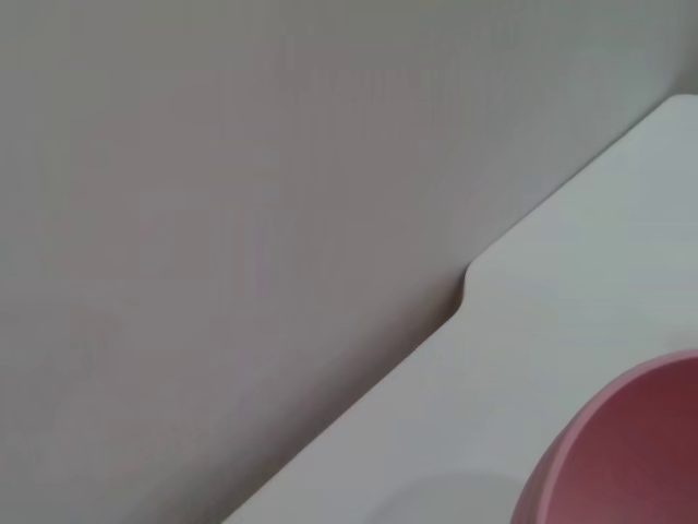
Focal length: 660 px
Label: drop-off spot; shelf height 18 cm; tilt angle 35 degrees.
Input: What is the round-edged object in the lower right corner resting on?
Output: It appears to be resting on the white surface.
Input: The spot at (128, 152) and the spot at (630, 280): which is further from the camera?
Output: The spot at (630, 280), I'd say.
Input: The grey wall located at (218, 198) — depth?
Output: The grey wall located at (218, 198) sits about 27.7 cm away.
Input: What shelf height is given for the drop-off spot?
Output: The shelf height given for the drop-off spot is 18 cm.
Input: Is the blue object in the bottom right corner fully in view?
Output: The object in the bottom right corner is pink, not blue, and it is only partly in view.
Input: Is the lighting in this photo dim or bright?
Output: Dim
